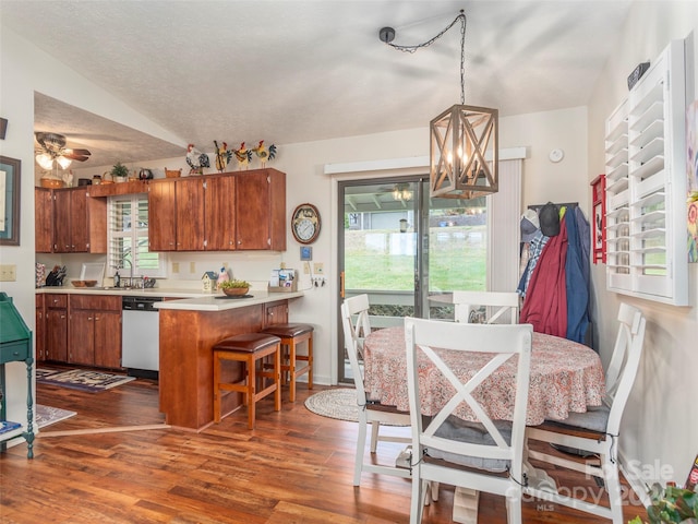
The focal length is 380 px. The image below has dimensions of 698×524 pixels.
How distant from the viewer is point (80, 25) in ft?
8.56

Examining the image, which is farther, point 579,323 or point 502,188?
point 502,188

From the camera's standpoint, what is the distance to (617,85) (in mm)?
2395

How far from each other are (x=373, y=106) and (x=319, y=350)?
2.43 metres

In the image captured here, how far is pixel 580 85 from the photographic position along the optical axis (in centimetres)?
289

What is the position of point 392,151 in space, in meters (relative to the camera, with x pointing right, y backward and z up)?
(0.42, -3.71, 1.07)

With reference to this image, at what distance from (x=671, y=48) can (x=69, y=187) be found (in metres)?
5.90

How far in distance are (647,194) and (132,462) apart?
322 centimetres

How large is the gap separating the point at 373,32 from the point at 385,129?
120 centimetres

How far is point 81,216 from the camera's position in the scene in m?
4.80

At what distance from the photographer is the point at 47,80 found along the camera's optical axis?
2.88 m

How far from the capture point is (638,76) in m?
1.92

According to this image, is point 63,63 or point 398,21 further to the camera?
point 63,63

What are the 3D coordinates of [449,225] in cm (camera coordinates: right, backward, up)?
(95, -360, 34)

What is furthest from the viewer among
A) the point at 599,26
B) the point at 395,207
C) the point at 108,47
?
the point at 395,207

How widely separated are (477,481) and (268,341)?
1.96 m

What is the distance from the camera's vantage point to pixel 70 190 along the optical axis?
485 cm

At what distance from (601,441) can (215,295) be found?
3175 mm

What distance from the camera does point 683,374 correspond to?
64.0 inches

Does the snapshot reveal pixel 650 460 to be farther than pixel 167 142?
No

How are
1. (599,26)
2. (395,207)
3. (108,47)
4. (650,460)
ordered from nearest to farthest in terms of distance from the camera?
(650,460), (599,26), (108,47), (395,207)

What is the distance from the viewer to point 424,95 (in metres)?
3.16

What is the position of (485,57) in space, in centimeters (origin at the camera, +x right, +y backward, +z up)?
(96, -269, 144)
